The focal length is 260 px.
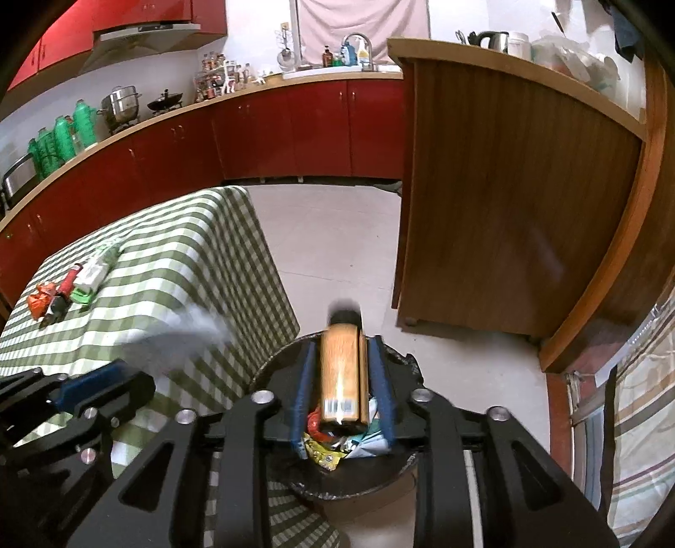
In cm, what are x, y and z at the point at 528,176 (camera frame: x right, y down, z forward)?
(37.1, -21.4, 38.1)

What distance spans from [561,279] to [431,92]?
552 millimetres

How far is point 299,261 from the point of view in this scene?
1.116m

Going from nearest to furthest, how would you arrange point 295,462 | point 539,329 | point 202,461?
point 202,461, point 295,462, point 539,329

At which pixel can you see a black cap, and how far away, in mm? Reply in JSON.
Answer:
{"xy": [345, 315], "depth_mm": 128}

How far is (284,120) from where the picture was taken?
1410mm

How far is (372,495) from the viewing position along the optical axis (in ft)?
1.502

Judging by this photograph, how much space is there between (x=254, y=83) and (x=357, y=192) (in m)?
1.297

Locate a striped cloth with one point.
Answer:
(641,422)

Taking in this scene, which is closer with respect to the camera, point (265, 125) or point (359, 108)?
point (359, 108)

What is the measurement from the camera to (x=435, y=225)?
1.751 ft

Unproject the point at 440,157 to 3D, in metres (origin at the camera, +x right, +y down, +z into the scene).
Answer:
(0.189, -0.241, 0.426)

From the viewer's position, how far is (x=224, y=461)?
0.160 feet

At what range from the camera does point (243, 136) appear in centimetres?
154.2

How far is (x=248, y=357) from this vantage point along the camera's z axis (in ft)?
1.117

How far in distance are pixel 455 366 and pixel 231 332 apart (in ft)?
2.146

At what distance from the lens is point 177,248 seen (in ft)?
0.728

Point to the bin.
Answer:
[274,371]

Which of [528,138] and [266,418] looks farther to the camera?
[528,138]

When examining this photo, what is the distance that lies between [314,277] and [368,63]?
1673 millimetres
